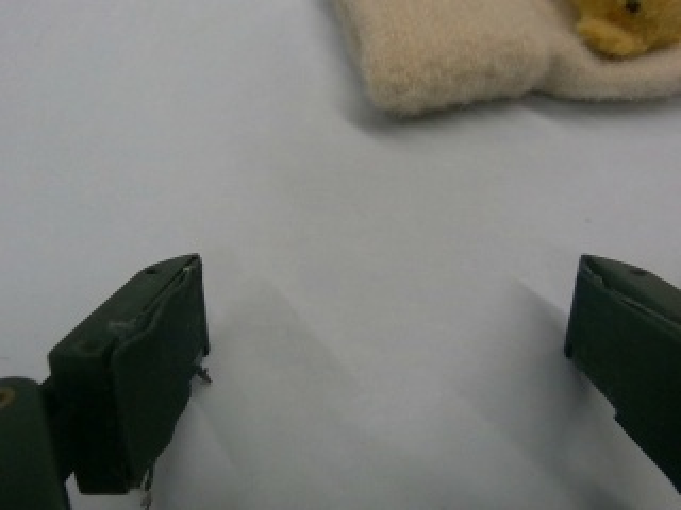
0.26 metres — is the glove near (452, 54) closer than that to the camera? yes
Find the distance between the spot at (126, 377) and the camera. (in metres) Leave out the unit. 0.062
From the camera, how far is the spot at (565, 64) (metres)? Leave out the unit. 0.125
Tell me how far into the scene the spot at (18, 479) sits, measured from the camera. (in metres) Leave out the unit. 0.047
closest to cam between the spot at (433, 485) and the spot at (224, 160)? spot at (433, 485)
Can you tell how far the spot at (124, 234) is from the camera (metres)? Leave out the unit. 0.118
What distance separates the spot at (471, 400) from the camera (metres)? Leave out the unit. 0.097
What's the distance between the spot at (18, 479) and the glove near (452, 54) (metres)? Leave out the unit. 0.122
